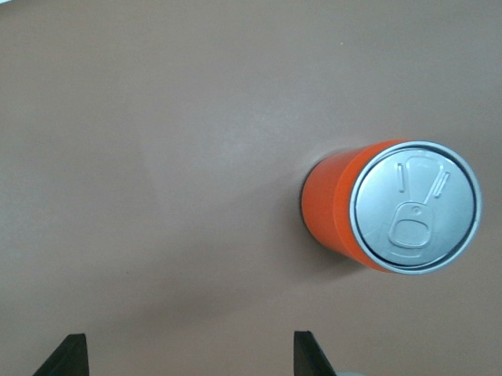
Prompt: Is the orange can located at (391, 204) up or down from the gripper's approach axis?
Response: Up.

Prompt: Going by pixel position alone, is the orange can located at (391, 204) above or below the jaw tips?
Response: Above.

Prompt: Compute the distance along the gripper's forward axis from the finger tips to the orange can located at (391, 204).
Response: Around 268 millimetres.

